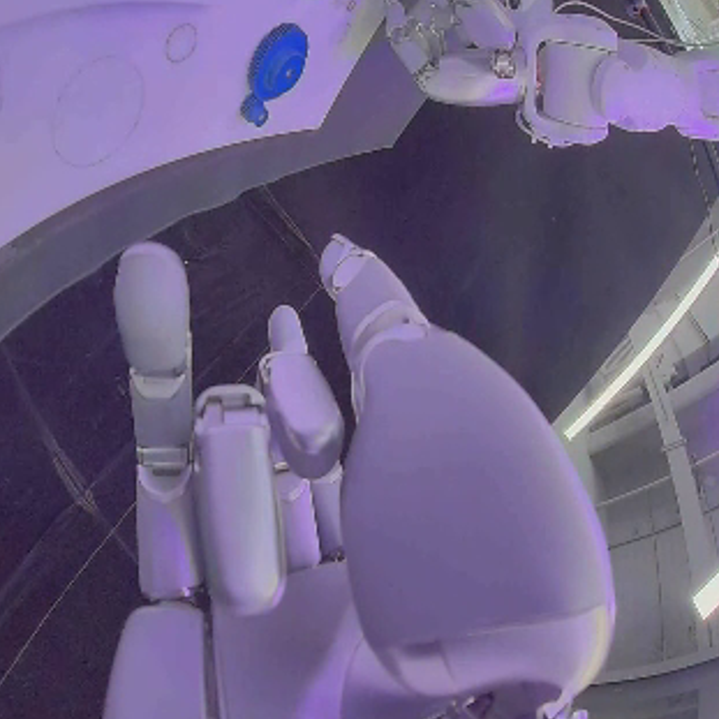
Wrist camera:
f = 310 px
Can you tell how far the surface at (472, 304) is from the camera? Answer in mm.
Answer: 867 mm
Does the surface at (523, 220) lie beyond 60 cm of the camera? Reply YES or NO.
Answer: YES
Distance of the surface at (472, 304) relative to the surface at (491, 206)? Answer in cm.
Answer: 23 cm
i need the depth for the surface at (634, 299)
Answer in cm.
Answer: 68 cm
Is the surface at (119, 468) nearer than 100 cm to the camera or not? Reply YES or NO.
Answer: YES
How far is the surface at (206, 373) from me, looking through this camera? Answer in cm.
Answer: 72 cm
